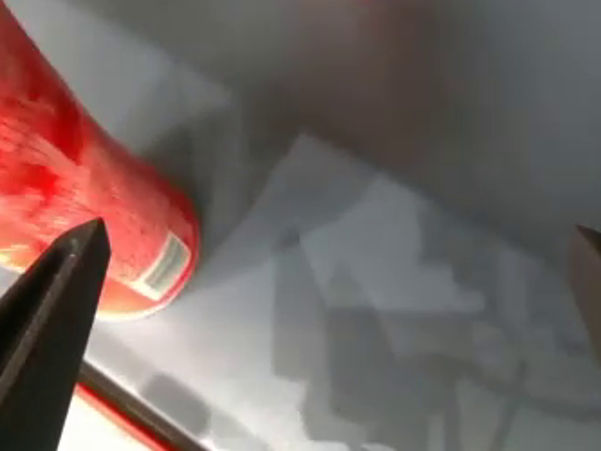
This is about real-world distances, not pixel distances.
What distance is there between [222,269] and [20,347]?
0.197 metres

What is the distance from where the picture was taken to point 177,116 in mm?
311

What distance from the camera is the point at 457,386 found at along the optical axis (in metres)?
0.262

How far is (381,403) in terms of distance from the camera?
260mm

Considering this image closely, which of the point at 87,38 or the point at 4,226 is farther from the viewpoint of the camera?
the point at 87,38

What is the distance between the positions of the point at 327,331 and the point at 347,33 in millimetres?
163

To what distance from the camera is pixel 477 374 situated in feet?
0.866

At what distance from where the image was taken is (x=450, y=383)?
26.3 cm

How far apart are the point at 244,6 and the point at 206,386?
0.208m

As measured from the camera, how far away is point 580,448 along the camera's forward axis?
253 millimetres

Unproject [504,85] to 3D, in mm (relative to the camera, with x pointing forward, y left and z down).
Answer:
(310, -106, -73)

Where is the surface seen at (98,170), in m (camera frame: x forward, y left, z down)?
(0.180, 0.062, -0.017)

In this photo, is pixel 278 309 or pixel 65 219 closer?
pixel 65 219

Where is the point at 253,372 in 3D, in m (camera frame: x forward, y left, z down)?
(0.266, 0.022, 0.068)

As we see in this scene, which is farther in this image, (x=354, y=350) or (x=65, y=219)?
(x=354, y=350)

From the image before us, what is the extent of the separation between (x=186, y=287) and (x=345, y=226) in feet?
0.271

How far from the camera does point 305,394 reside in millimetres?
262

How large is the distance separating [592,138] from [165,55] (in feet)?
0.752

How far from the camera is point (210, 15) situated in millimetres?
332

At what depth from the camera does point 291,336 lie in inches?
10.67

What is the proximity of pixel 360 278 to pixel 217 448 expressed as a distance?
0.333ft
